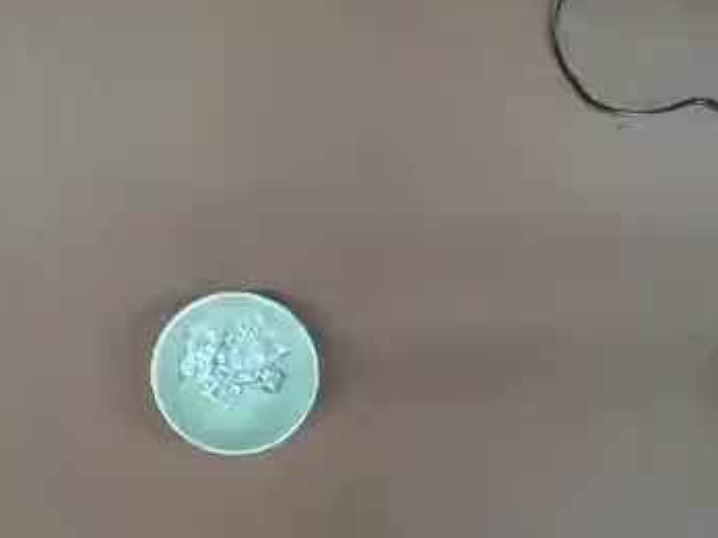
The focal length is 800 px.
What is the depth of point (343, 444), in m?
0.641
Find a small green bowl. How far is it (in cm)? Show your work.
Location: (223, 423)
Endpoints: (151, 373), (318, 373)
Apparent size = 318 - 151 = 167 px
Physical size ≈ 12.3 cm
Distance from the camera = focal length · physical size / apparent size = 800 · 12.3 / 167 = 58.9 cm
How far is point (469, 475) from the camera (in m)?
0.646
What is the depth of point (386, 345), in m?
0.627
